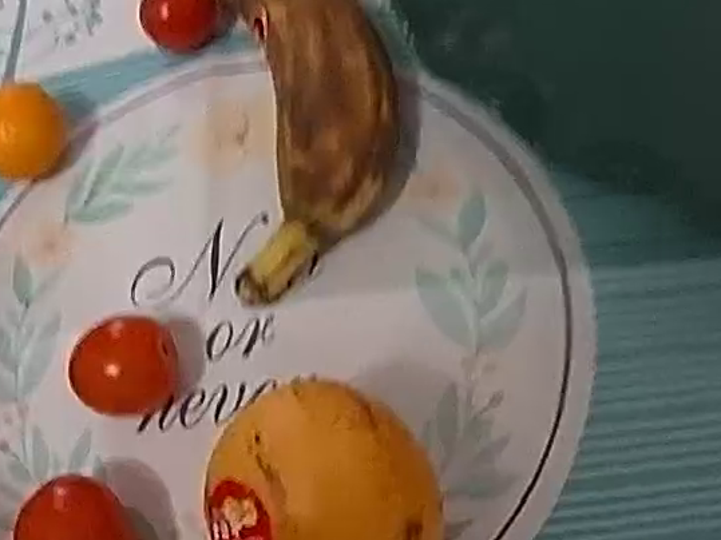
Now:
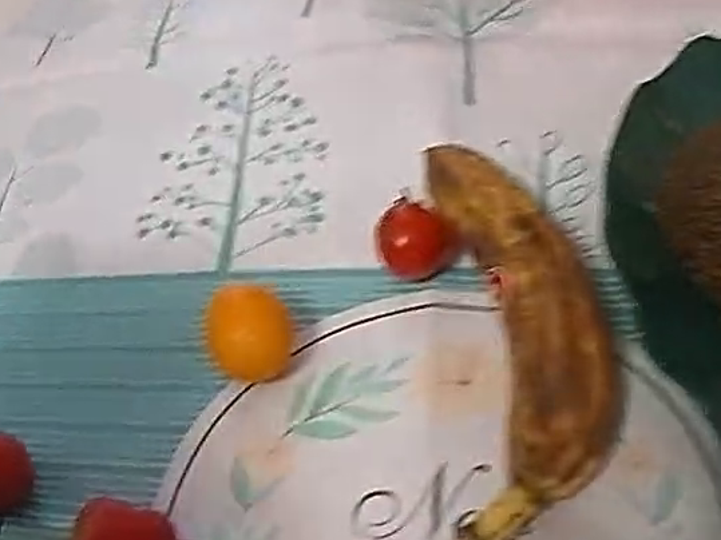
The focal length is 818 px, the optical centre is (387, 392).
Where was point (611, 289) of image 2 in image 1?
[392, 21]
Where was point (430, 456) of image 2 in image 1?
[207, 216]
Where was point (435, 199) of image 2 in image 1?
out of view
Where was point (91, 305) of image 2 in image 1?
out of view
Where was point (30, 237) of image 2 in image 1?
out of view
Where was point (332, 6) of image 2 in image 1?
out of view
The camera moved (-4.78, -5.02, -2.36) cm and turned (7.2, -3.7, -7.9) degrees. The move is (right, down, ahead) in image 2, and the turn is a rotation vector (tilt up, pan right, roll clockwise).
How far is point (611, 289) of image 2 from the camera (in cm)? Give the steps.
Same point in image 1: (392, 21)
Lens distortion: too large to triangulate
Estimated depth ≈ 29.3 cm
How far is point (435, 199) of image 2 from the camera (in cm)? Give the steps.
Same point in image 1: out of view, so can't triangulate
Estimated depth ≈ 29.8 cm
